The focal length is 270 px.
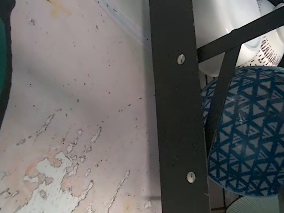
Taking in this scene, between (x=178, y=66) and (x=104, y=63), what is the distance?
0.069m

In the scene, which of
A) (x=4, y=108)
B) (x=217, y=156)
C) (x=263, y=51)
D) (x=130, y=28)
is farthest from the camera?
(x=263, y=51)

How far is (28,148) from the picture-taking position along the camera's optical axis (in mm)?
194

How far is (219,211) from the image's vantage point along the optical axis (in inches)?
11.97

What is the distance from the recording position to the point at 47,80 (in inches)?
8.55

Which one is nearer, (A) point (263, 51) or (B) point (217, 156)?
(B) point (217, 156)

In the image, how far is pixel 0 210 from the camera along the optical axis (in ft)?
0.564

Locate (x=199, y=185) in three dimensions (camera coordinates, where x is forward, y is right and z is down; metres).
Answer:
(0.206, 0.044, 0.058)

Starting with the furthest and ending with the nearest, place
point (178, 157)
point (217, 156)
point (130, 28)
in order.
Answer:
point (130, 28) > point (217, 156) > point (178, 157)

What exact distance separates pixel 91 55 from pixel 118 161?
9.2cm

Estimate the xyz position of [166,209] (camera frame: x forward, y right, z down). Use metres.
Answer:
(0.226, 0.021, 0.084)

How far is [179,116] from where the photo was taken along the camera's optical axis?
23.3cm

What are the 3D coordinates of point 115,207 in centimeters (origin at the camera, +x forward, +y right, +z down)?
(23.0, -2.4, 8.3)

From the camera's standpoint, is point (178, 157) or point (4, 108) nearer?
point (4, 108)

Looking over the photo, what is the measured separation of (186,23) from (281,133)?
0.394 feet

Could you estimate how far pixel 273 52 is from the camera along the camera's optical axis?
370 millimetres

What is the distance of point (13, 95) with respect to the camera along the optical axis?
0.645 ft

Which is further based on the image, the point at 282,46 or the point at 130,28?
the point at 282,46

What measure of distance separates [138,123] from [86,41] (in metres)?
0.086

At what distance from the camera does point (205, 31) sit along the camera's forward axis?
27.4 centimetres

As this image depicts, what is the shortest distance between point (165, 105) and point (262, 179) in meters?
0.109

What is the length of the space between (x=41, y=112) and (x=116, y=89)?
0.079 metres

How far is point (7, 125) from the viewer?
0.188 metres
